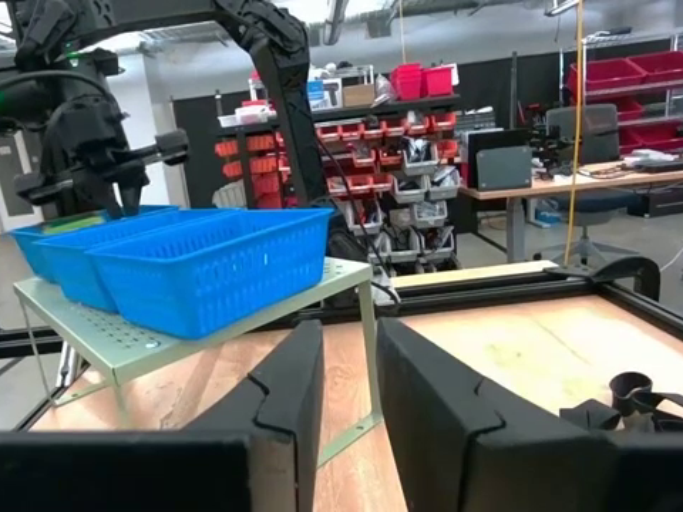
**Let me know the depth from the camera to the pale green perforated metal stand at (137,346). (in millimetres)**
280 millimetres.

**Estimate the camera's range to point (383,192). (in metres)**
The depth is 2.255 metres.

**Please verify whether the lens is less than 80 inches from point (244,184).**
no

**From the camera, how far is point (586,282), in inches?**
Somewhere near 26.8 inches.

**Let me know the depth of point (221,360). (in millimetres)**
Close to 586 millimetres.

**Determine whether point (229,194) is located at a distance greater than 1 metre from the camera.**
yes

